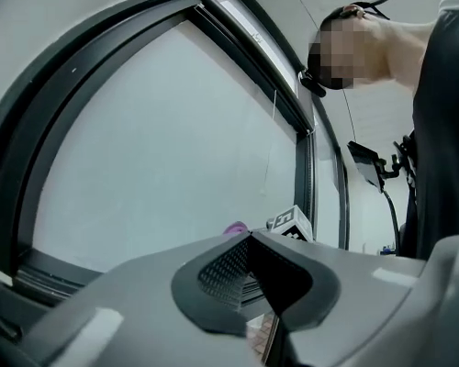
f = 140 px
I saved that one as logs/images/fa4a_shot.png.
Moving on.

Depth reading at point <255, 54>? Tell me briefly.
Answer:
The depth at point <255, 54> is 36.1 centimeters.
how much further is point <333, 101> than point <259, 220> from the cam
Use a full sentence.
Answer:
Compared with point <259, 220>, point <333, 101> is farther from the lens by 69.5 centimeters.
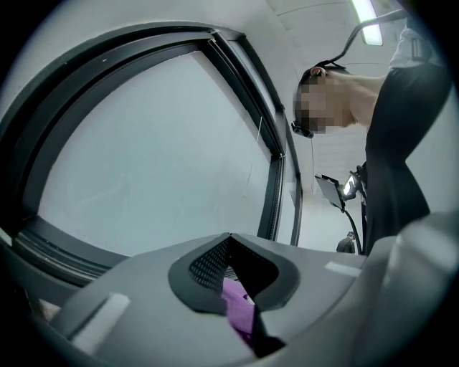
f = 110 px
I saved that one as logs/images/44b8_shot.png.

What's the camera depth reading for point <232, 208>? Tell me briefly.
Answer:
From the lens, point <232, 208> is about 43.0 centimeters away.
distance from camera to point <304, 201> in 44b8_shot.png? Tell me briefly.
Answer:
Measured from the camera, point <304, 201> in 44b8_shot.png is 242.3 centimeters away.
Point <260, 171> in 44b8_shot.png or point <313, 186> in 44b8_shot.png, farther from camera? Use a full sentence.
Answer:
For point <260, 171> in 44b8_shot.png versus point <313, 186> in 44b8_shot.png, the deeper object is point <313, 186> in 44b8_shot.png.
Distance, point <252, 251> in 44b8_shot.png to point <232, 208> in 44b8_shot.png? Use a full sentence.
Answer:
The 3D distance between point <252, 251> in 44b8_shot.png and point <232, 208> in 44b8_shot.png comes to 36.1 centimeters.
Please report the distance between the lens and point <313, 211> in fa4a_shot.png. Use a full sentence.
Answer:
The camera is separated from point <313, 211> in fa4a_shot.png by 59.5 centimeters.
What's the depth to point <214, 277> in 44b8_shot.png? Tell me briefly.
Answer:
The depth at point <214, 277> in 44b8_shot.png is 7.6 centimeters.
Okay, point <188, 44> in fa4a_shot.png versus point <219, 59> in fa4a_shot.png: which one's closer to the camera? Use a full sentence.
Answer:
Measured from the camera, the closer of point <188, 44> in fa4a_shot.png and point <219, 59> in fa4a_shot.png is point <188, 44> in fa4a_shot.png.
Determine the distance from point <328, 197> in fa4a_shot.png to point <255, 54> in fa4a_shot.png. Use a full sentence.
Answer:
A string stretched from point <328, 197> in fa4a_shot.png to point <255, 54> in fa4a_shot.png would measure 136.3 centimeters.
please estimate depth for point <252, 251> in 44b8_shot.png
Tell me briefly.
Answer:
Measured from the camera, point <252, 251> in 44b8_shot.png is 7.3 centimeters away.
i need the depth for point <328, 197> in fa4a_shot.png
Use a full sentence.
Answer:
The camera is separated from point <328, 197> in fa4a_shot.png by 118.3 centimeters.
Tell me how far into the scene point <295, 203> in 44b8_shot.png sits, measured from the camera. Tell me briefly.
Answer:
Point <295, 203> in 44b8_shot.png lies at roughly 201.8 centimeters from the camera.
